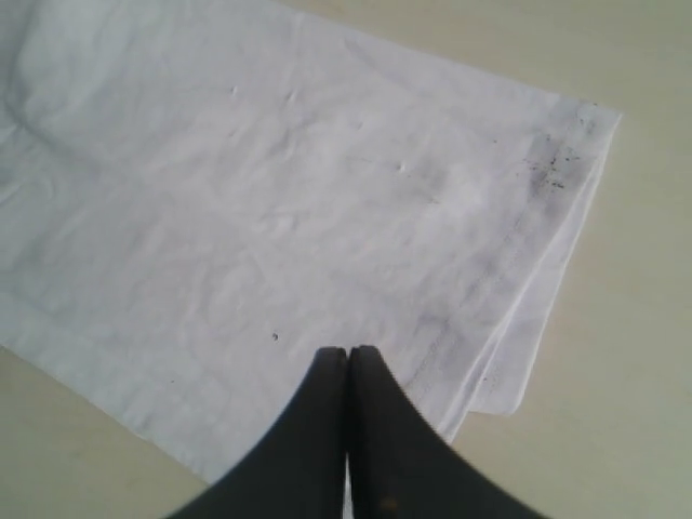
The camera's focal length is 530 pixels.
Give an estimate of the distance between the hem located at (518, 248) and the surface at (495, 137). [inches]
2.4
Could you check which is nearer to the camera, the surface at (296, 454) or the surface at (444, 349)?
surface at (296, 454)
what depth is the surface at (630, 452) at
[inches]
9.7
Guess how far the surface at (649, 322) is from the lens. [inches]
10.1
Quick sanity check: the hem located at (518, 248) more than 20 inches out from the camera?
no
